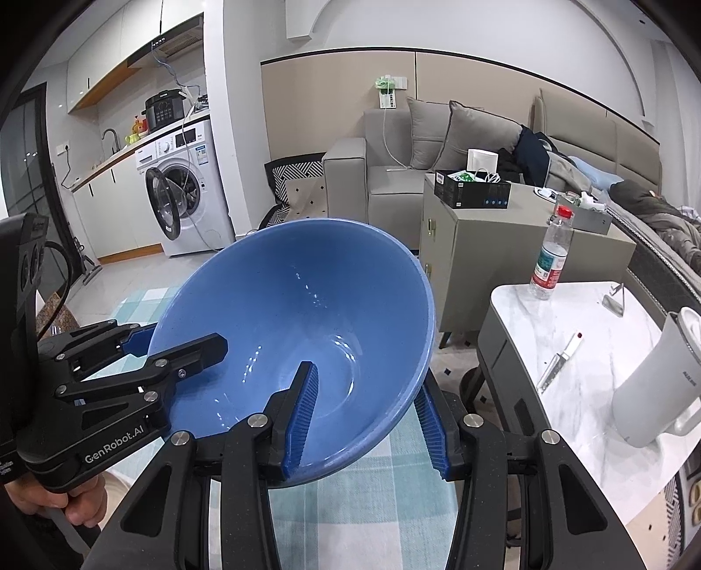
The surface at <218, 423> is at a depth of 130 millimetres.
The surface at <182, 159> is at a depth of 1118 millimetres.
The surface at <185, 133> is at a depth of 1031 millimetres.
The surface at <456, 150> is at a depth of 1158 millimetres.
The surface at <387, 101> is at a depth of 1368 millimetres.
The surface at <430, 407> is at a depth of 89 millimetres.
